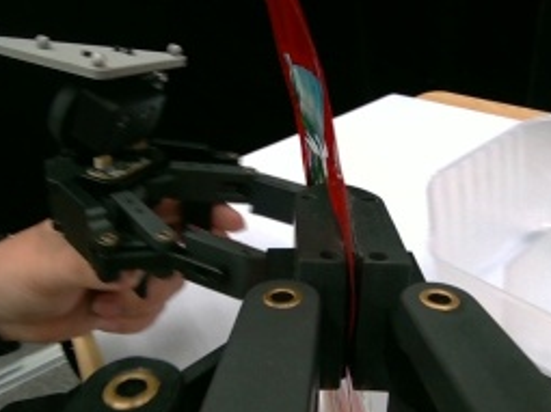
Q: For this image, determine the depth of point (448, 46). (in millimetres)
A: around 1507 millimetres
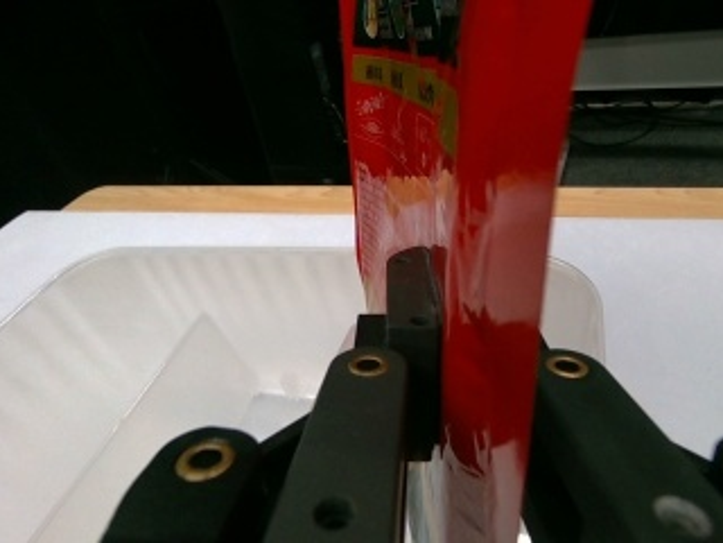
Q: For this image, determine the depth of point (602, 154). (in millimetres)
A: around 1578 millimetres
